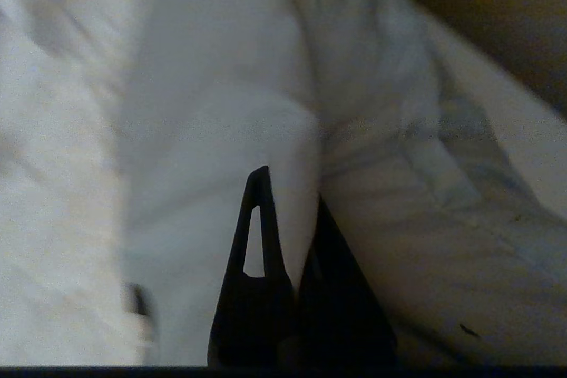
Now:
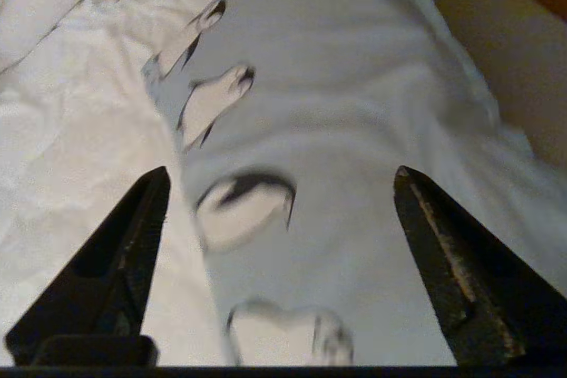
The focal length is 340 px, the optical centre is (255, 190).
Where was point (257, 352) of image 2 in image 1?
out of view
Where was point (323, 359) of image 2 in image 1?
out of view
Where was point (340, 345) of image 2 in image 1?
out of view
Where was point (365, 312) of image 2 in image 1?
out of view
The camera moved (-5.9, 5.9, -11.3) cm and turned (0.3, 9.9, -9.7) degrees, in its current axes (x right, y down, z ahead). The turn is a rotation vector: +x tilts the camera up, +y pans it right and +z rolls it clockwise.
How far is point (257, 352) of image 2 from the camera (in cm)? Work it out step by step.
Same point in image 1: out of view, so can't triangulate
Estimated depth ≈ 26.7 cm
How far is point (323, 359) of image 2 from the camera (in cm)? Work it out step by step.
Same point in image 1: out of view, so can't triangulate
Estimated depth ≈ 23.9 cm
